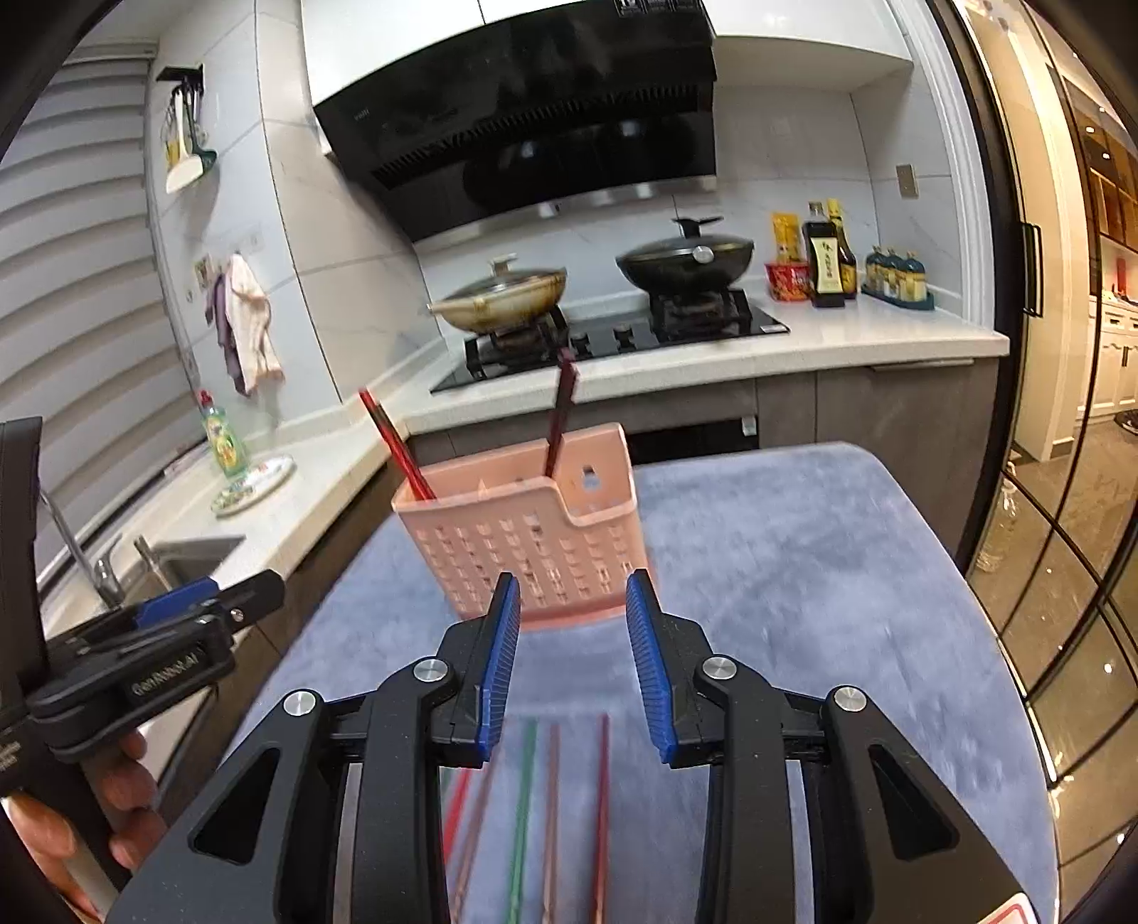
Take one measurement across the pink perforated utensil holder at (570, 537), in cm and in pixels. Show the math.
Actual span ≈ 15.2 cm
Edge pixels: (503, 448), (543, 621)
Span in the image = sqrt((543 - 503)^2 + (621 - 448)^2) = 178 px
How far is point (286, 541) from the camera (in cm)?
49.9
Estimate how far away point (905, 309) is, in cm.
80.5
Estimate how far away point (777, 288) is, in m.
1.00
